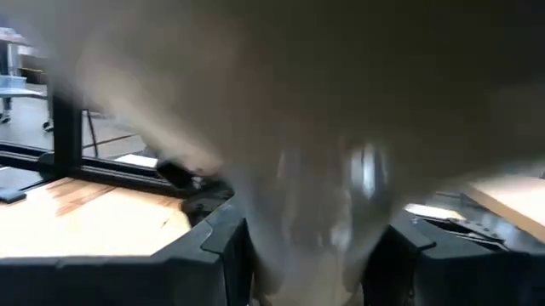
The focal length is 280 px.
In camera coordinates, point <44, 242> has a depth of 12 inches.
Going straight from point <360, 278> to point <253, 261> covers 1 inch.
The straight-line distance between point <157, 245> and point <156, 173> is 8 inches.
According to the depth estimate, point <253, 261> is 3 inches from the camera.
